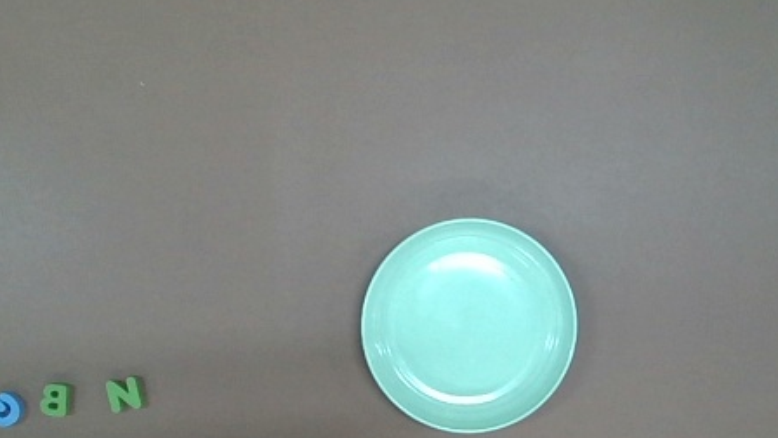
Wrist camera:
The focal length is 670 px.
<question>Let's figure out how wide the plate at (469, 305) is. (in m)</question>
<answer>0.198 m</answer>
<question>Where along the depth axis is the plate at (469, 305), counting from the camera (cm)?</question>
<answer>63.8 cm</answer>
